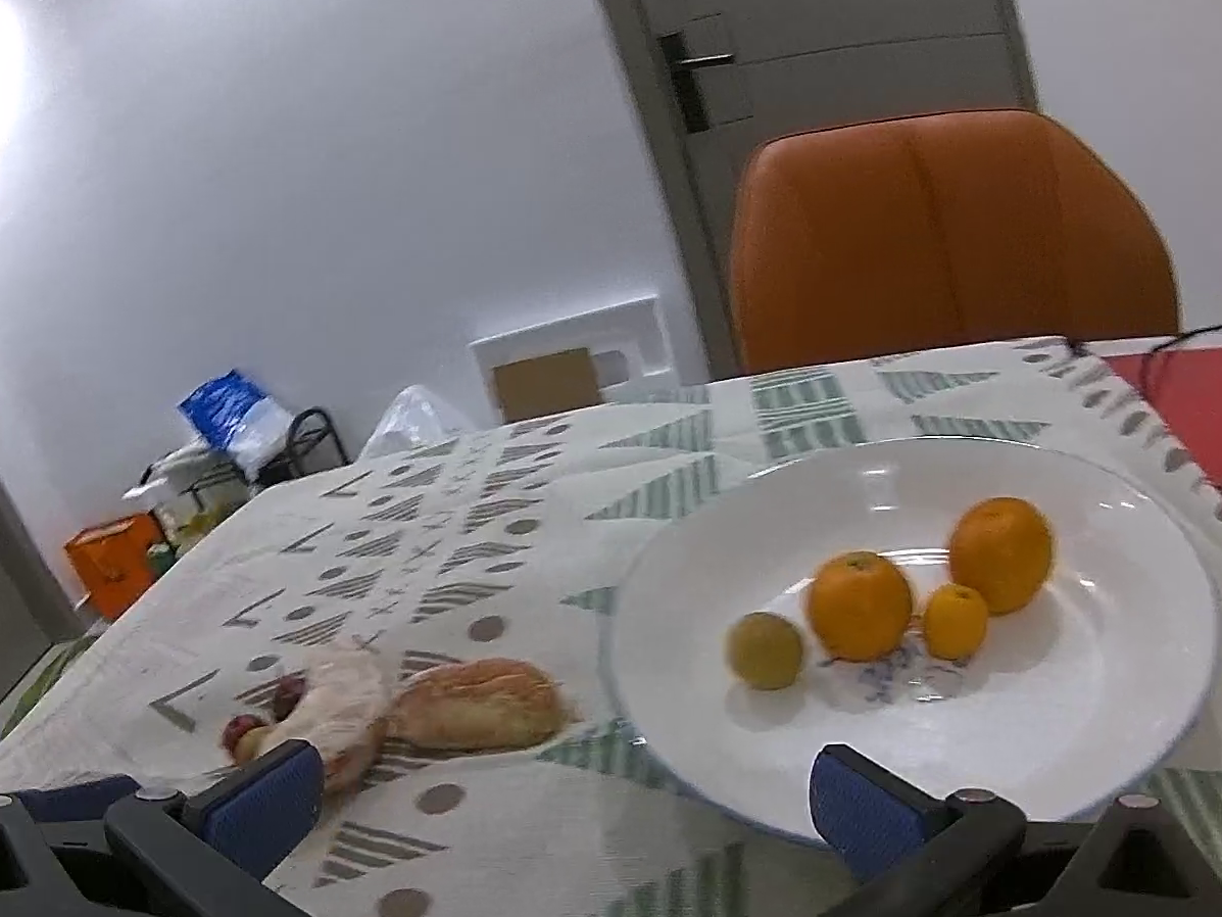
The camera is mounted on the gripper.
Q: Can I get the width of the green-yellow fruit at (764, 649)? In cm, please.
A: Around 2.7 cm across.
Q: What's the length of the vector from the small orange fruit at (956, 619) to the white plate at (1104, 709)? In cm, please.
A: My estimate is 6.0 cm.
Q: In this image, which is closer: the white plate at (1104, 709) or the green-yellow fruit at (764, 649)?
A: I'd say the white plate.
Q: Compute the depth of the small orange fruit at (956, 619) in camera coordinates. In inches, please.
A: Maybe 8.9 in.
